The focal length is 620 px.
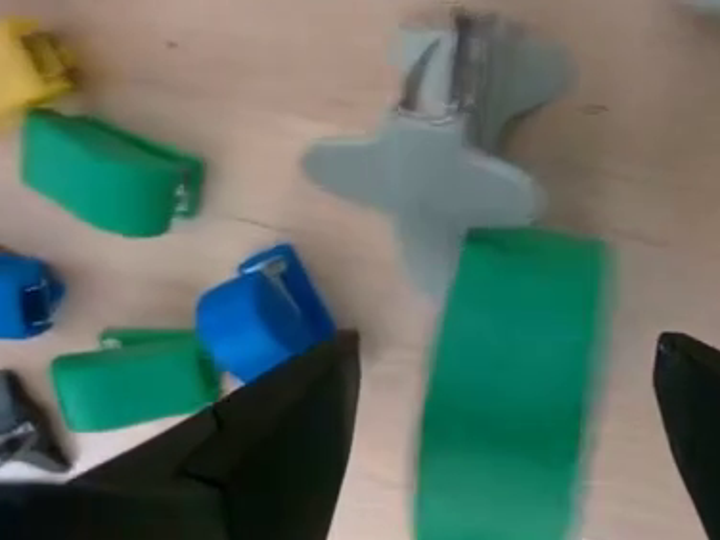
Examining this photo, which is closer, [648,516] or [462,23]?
[462,23]

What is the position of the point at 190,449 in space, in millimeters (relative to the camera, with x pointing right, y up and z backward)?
(-17, -19, -68)

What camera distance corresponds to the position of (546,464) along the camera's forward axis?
8.8 centimetres

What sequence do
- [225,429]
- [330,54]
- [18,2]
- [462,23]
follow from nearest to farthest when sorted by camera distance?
1. [225,429]
2. [462,23]
3. [330,54]
4. [18,2]

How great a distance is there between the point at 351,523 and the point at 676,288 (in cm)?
11.2

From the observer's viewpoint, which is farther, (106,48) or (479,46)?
(106,48)

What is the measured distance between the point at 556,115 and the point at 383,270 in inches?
2.11

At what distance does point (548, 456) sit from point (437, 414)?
1.7 centimetres

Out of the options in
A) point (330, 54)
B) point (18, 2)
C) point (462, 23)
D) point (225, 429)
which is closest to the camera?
point (225, 429)

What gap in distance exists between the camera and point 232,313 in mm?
138

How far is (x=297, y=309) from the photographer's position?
5.77 inches

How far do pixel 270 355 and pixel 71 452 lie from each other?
10.2 cm

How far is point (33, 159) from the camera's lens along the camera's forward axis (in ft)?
0.493

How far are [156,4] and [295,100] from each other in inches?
1.47

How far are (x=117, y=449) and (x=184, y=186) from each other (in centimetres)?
9.2

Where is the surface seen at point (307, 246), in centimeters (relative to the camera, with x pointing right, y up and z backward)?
(-1.2, 0.6, -15.3)

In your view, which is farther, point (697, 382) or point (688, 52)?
point (688, 52)

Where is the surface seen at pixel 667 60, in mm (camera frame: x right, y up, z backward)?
(60, 41, -112)

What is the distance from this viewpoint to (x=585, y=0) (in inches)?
4.49

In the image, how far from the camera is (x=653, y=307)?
0.130 metres

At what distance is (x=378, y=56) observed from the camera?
0.431 ft

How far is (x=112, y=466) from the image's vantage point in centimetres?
6.7

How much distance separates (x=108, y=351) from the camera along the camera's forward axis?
0.166 meters
